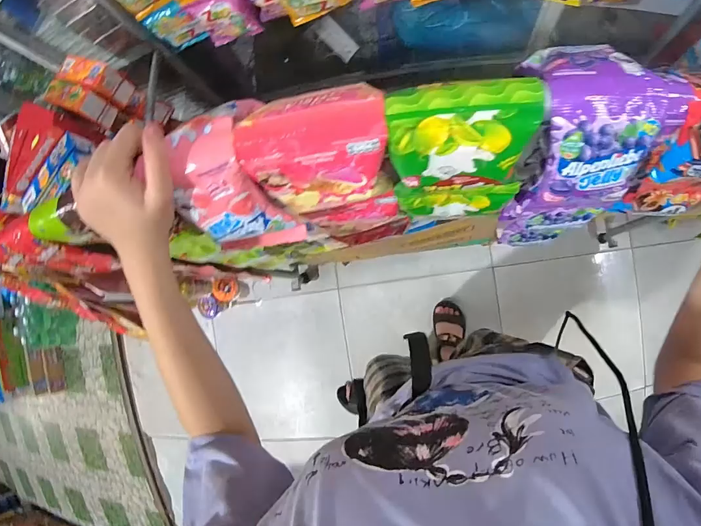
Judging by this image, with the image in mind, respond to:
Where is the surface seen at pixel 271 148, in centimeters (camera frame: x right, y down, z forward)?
(-4.8, -6.6, 22.4)

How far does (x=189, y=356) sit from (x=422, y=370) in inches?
9.99

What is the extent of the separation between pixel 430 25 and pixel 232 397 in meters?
0.82

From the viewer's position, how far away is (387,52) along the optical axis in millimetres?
852

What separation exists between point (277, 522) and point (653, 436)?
0.25 meters

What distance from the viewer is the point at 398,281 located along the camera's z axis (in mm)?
1265

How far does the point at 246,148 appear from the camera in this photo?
0.742 ft

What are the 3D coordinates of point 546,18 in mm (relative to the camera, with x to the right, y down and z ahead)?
(362, -505, 621)

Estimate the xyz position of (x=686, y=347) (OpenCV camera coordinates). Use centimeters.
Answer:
(27.0, 7.1, 23.4)

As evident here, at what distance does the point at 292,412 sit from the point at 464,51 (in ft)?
3.98

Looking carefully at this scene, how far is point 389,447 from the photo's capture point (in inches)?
8.54

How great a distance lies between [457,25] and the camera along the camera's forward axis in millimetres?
745

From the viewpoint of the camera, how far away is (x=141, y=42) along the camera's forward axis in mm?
586

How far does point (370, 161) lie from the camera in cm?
23.3

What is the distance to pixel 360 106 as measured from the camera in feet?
0.69

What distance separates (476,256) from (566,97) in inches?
42.41

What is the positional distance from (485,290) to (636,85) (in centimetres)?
106.1

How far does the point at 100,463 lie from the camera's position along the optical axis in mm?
1517
